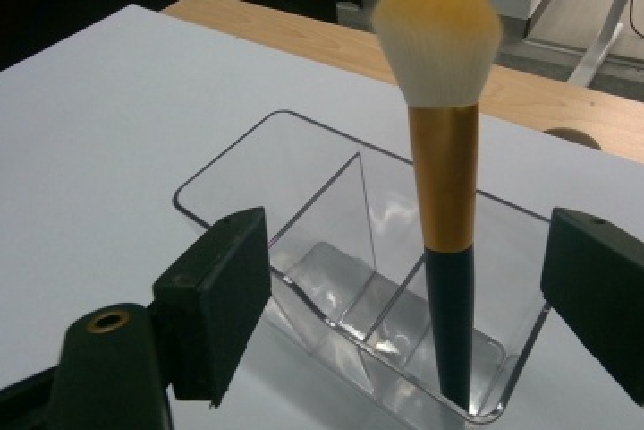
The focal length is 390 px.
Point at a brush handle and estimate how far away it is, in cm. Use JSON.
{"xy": [449, 282], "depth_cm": 13.0}
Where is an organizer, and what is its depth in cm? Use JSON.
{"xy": [331, 187], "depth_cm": 14.9}
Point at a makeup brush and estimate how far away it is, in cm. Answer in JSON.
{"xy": [440, 34], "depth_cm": 9.6}
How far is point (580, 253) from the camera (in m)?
0.082
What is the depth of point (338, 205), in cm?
16.0
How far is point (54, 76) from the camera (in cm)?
40.2
